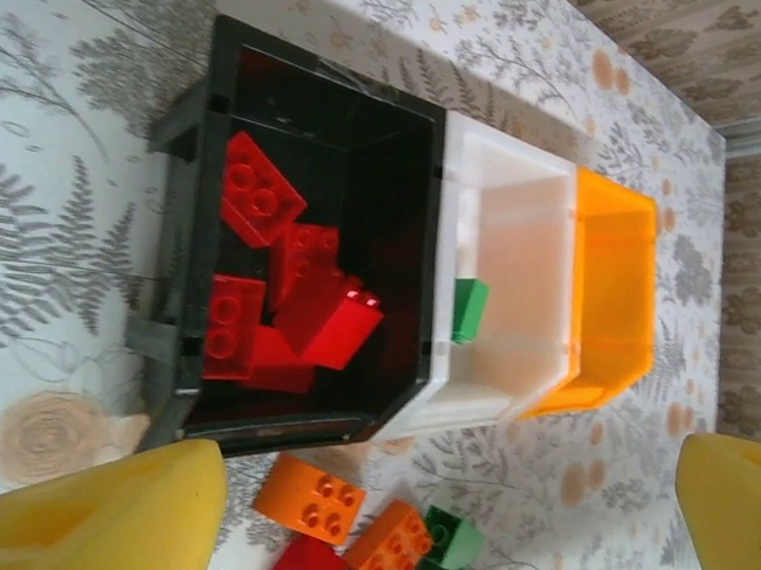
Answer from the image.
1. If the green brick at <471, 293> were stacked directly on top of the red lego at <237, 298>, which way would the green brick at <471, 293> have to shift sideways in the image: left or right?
Left.
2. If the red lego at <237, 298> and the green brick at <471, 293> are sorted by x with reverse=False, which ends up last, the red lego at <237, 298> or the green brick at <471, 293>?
The green brick.
